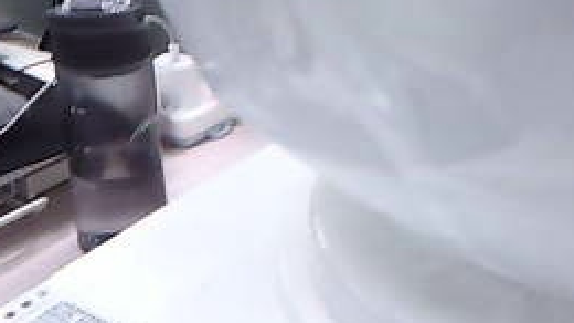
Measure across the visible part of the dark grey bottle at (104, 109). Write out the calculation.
Real span ≈ 6.2 cm
Endpoints: (67, 114), (154, 103)
Span in pixels = √((154 - 67)² + (114 - 103)²) = 88 px
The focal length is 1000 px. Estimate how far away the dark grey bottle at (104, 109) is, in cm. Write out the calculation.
Distance from the camera = focal length · real span / span in pixels = 1000 · 6.2 / 88 = 70.5 cm
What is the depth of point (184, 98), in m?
0.92
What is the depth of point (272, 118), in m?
0.25
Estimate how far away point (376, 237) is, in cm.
29.6
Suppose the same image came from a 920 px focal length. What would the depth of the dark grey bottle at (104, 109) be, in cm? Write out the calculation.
Distance from the camera = focal length · real span / span in pixels = 920 · 6.2 / 88 = 64.8 cm
